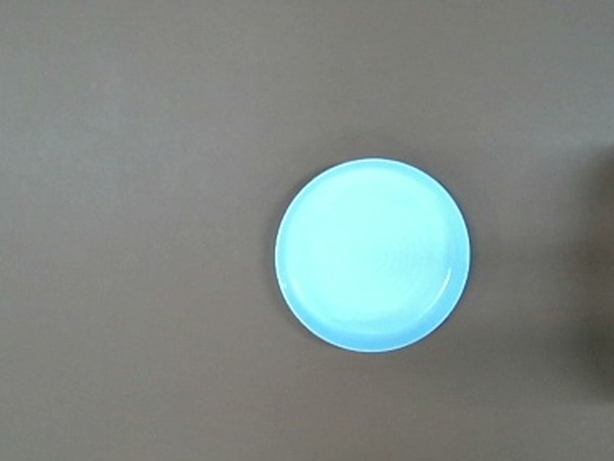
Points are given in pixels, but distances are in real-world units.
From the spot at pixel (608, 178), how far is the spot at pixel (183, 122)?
417 millimetres

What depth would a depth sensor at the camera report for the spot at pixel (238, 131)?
617 millimetres

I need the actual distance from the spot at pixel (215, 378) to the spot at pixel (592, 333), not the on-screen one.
380 millimetres

